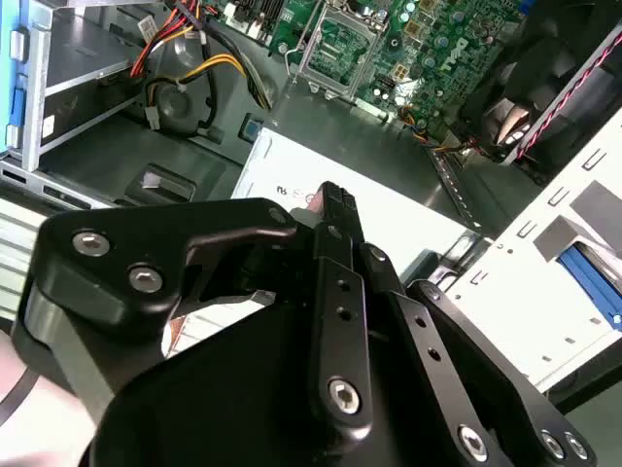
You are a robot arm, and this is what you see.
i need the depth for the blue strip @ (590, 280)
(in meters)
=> ~0.324 m.
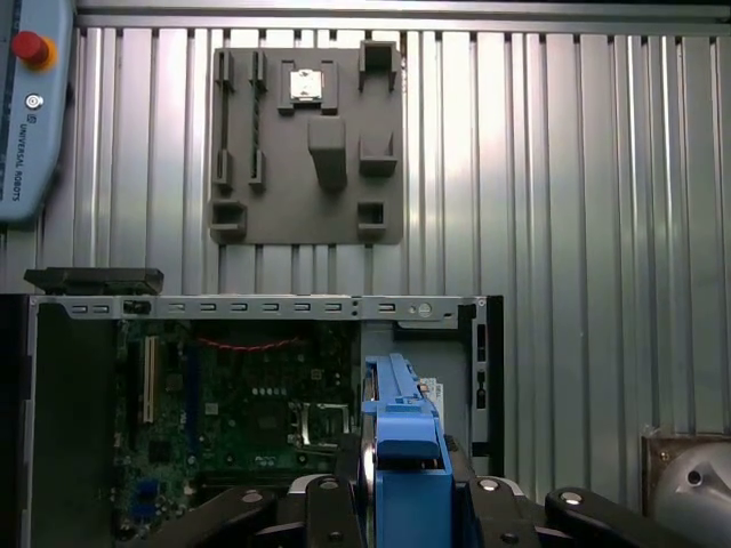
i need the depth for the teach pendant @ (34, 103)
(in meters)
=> ~0.456 m.
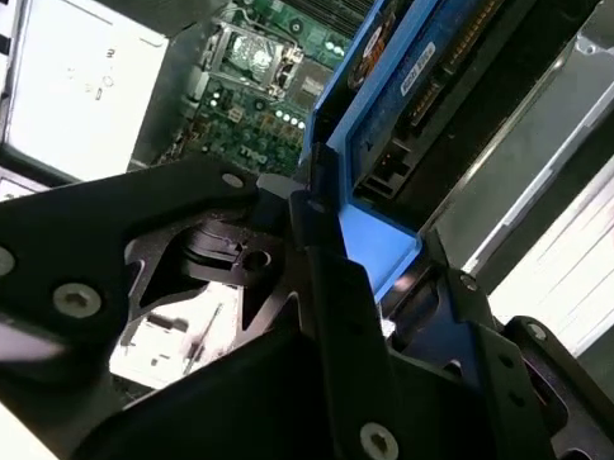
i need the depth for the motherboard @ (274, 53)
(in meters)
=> ~0.420 m.
